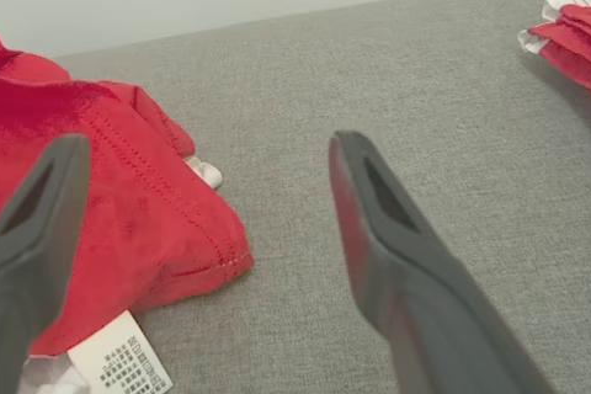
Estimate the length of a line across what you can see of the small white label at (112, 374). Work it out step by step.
Actual span ≈ 2.5 cm
Endpoints: (90, 389), (153, 349)
Span in pixels = √((153 − 90)² + (389 − 349)²) = 75 px
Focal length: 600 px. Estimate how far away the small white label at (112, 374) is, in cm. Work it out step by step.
Distance from the camera = focal length × actual span ÷ span in pixels = 600 × 2.5 ÷ 75 = 20.0 cm
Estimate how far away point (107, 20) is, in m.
0.63
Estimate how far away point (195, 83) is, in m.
0.39
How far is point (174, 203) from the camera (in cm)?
23.8
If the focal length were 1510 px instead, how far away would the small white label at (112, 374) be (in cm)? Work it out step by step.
Distance from the camera = focal length × actual span ÷ span in pixels = 1510 × 2.5 ÷ 75 = 50.3 cm
